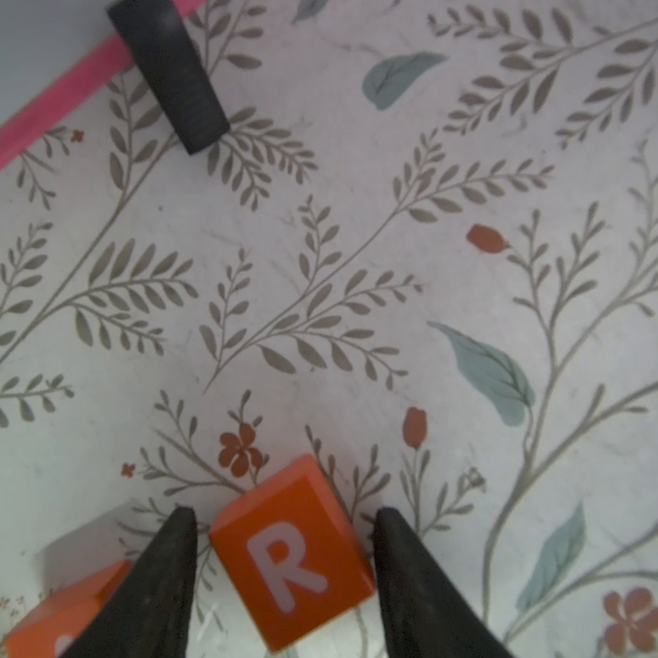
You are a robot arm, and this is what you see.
To line up with the pink bar at column 105, row 62, the gripper must shift left.
The forward distance from the fingertips along the gripper's pointing direction to the pink bar at column 105, row 62 is 4.0 cm.
From the viewpoint of this photo, the block at column 287, row 546 is 8.6 cm away.
In the end effector frame, the vertical misalignment between the approach axis and the pink bar at column 105, row 62 is 10.0 cm up.
